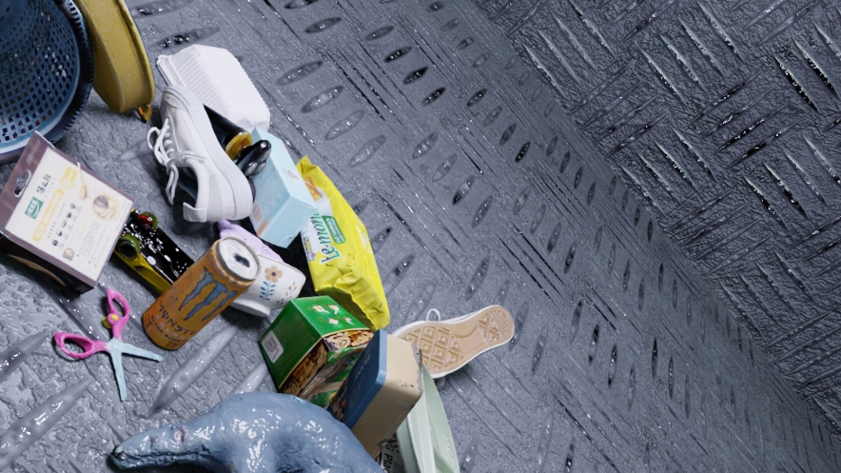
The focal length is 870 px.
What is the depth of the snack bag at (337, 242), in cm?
121.6
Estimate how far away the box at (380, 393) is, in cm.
101.6
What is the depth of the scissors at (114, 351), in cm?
90.5
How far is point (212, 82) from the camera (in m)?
1.255
